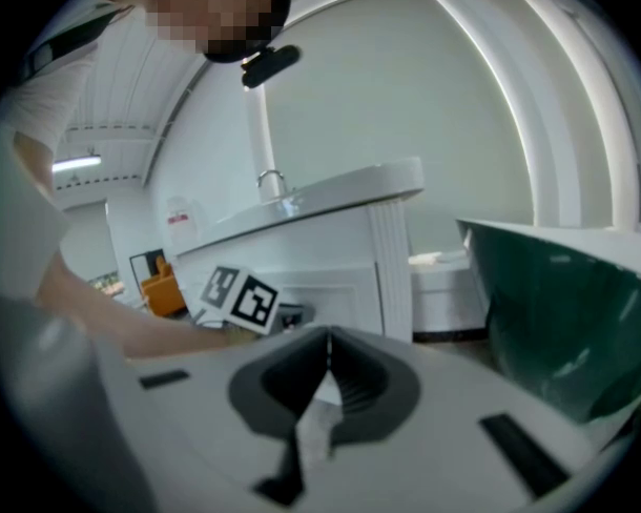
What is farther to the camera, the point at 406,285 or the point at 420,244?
the point at 420,244

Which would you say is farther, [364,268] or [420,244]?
[420,244]

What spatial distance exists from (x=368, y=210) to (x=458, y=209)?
714mm

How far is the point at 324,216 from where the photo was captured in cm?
26.1

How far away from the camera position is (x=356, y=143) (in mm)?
708

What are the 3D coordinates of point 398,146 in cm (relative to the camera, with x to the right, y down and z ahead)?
(37.9, -53.9, 62.5)

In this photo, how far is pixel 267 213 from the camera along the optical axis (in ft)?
0.970

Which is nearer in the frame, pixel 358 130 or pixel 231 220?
pixel 231 220

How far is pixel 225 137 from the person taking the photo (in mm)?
902

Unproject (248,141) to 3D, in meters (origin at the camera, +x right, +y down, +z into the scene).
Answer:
(-0.465, -0.725, 0.824)

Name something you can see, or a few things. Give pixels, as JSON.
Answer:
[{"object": "tub", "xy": [566, 312]}]

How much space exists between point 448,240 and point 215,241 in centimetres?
97.1

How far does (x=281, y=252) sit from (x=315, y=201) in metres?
0.136

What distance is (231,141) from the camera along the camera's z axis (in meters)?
0.884

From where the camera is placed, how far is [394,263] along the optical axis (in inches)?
8.97

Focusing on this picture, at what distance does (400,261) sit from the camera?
22.3 cm

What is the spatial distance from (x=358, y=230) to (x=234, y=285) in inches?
7.45

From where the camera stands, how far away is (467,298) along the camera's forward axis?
0.562 m
